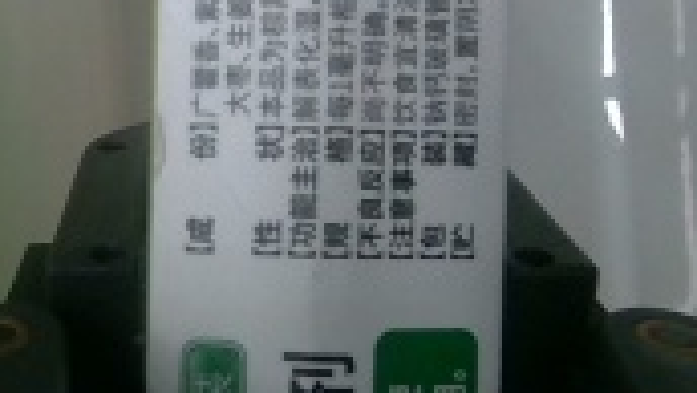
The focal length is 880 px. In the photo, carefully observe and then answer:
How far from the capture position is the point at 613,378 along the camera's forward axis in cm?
7.6

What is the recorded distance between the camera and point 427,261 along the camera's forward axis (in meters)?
0.075

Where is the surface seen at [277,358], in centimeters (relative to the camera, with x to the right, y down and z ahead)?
(-0.6, 1.3, 7.3)

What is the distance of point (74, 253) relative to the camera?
7.8 cm

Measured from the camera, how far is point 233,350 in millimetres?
73

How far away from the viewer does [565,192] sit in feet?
0.672

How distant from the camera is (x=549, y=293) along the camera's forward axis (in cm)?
8.2

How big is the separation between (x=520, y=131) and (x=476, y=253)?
13.1 cm

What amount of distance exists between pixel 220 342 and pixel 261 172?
0.047ft

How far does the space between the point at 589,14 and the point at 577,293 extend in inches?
5.25

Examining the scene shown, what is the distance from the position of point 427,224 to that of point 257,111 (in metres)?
0.017

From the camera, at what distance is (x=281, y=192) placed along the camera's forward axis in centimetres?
7.3

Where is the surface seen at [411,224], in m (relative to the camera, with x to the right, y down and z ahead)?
(0.005, 0.002, 0.075)

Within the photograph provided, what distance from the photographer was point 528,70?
202 mm

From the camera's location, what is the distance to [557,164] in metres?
0.204

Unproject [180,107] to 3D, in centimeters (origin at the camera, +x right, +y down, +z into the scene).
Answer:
(-1.4, -0.7, 7.2)
